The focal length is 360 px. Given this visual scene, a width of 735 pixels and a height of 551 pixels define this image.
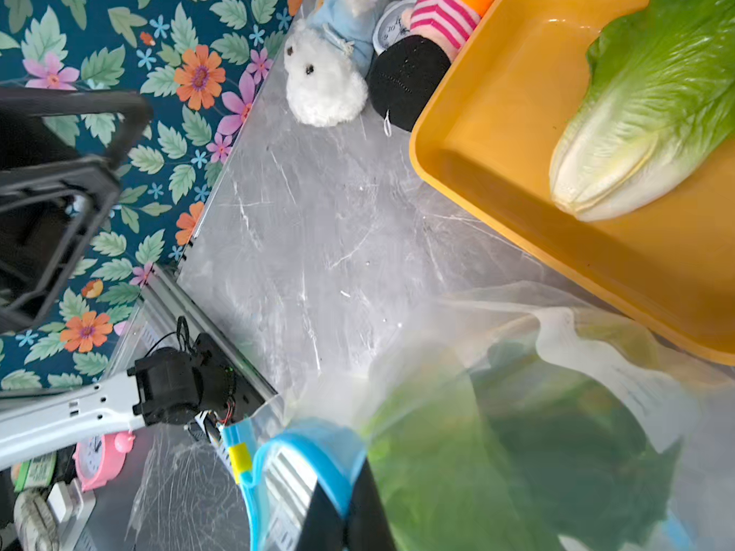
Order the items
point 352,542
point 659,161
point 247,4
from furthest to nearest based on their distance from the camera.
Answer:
point 247,4 → point 659,161 → point 352,542

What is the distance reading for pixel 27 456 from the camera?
37.8cm

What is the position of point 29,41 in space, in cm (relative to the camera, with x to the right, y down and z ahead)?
(-45.6, -29.4, 43.9)

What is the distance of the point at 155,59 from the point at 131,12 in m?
0.065

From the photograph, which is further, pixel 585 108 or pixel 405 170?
pixel 405 170

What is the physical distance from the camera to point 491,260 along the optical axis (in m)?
0.425

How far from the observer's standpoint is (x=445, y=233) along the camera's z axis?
454mm

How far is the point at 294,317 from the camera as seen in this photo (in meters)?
0.536

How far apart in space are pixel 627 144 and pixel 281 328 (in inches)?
17.54

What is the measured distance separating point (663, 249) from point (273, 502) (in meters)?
0.389

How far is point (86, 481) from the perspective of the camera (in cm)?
65.0

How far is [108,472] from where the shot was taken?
65.1 cm

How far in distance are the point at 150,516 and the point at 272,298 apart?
42.4 centimetres

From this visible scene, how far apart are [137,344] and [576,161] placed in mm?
782

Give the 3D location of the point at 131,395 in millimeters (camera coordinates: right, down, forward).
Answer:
(-302, 143, 439)

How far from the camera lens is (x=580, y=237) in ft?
1.266

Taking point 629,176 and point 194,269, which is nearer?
point 629,176

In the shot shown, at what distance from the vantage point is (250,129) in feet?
2.128

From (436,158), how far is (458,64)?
0.095m

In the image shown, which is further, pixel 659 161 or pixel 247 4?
pixel 247 4

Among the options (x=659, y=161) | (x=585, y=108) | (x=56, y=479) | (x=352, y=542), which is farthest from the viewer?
(x=56, y=479)

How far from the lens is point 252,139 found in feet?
2.109

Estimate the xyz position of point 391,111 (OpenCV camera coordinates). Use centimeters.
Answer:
(2.6, -18.0, 42.5)
